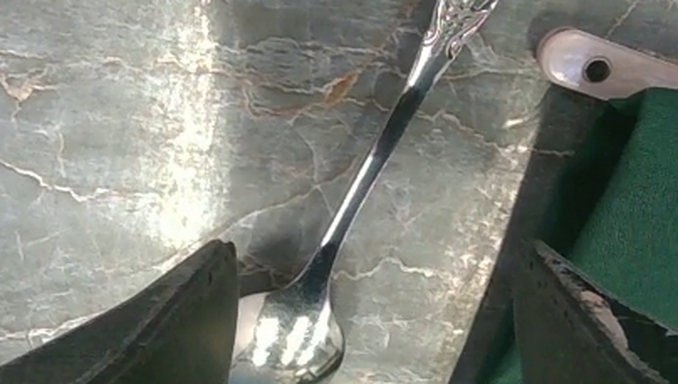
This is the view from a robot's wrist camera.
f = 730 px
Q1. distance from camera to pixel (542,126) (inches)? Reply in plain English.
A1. Measured from the camera, pixel (542,126) is 6.4 inches away.

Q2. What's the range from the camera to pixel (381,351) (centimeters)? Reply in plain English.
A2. The range from the camera to pixel (381,351) is 19.0 centimeters.

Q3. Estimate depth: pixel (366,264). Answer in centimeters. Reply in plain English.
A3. Measured from the camera, pixel (366,264) is 17.9 centimeters away.

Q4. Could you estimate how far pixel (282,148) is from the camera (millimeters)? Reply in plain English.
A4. Measured from the camera, pixel (282,148) is 165 millimeters away.

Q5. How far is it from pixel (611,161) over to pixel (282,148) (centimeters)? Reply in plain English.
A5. As the crow flies, pixel (611,161) to pixel (282,148) is 7.1 centimeters.

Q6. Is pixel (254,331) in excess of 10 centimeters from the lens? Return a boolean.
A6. True

